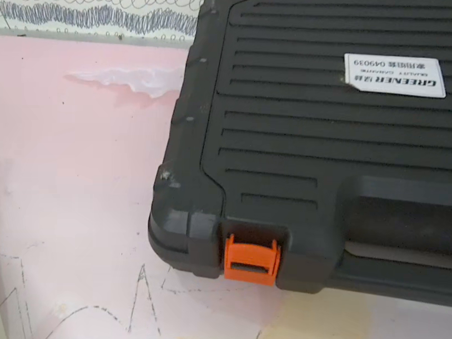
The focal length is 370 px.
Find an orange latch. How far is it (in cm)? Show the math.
Location: (254, 262)
Opposite edges: (224, 256), (278, 264)
Size in pixels = √((278 − 224)² + (264 − 256)²) = 55 px
Actual size ≈ 3.5 cm
Depth = focal length × actual size / size in pixels = 370 × 3.5 / 55 = 23.5 cm
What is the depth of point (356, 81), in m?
0.291
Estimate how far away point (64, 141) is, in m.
0.399
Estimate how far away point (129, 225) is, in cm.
33.5
